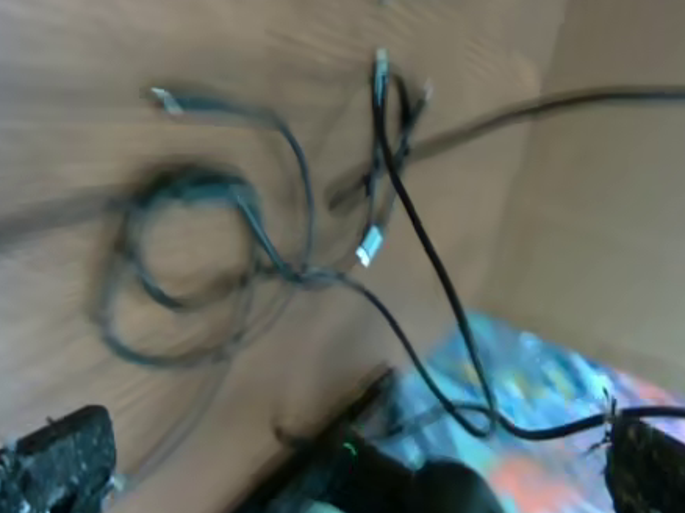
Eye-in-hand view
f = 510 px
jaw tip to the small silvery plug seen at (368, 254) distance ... 33.6cm
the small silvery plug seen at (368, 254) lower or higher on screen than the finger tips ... higher
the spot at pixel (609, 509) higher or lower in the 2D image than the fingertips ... lower
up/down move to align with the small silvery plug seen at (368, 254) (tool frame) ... 11.5cm down
